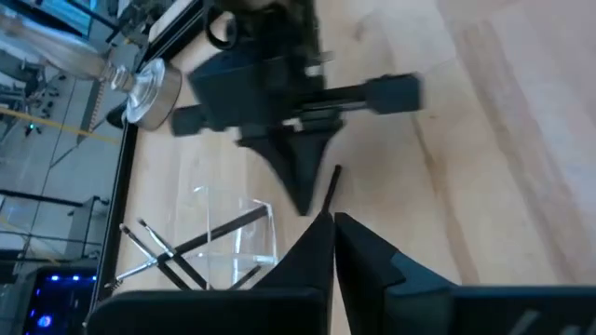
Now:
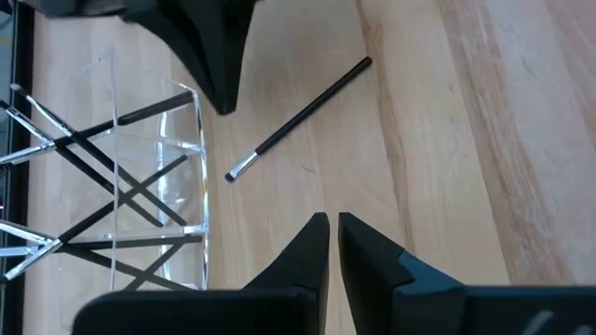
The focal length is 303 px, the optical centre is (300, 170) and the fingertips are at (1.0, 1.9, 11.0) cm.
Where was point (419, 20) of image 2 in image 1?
[481, 154]
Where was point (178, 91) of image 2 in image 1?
[254, 206]
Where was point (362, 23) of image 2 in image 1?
[426, 158]
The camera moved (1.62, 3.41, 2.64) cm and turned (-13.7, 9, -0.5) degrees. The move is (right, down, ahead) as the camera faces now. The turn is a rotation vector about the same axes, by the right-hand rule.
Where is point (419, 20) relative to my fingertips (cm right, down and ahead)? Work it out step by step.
In image 1: (481, 154)
Lens distortion: small
With the camera's turn undone = (481, 154) rotated by (13.7, -9, 0.5) degrees = (427, 84)
Shift in y = 84 − 20 = 64 px
Pixels from centre = 84 − 170 = -86 px
Depth = (focal length × move down − pixels from centre × move ahead) / shift = (303 × 3.41 − (-86) × 2.64) / 64 = (1033.23 − (-227.04)) / 64 = 1260.27 / 64 = 19.7 cm
Right of the camera ≈ 7.8 cm
Down from the camera ≈ -9.9 cm
Offset = (right, down, depth) − fingertips = (7.8, -9.9, 19.7) − (1.0, 1.9, 11.0) = (6.8, -11.8, 8.7) cm
Between the fingers? no
